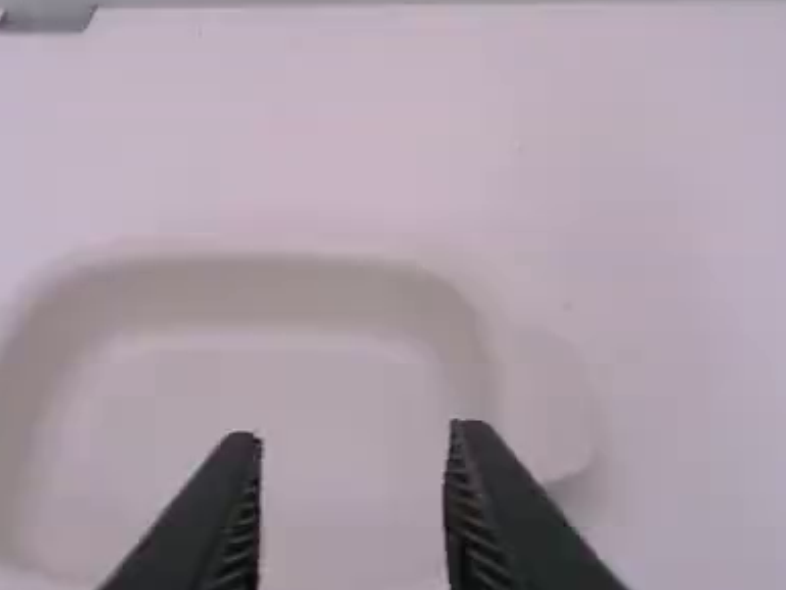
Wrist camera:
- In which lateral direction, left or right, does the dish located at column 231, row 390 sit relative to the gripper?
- Left, no doubt.
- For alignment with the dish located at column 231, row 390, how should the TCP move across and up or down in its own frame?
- Move the gripper 0.050 m left and 0.144 m down.
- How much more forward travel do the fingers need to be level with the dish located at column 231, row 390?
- 0.180 m forward.
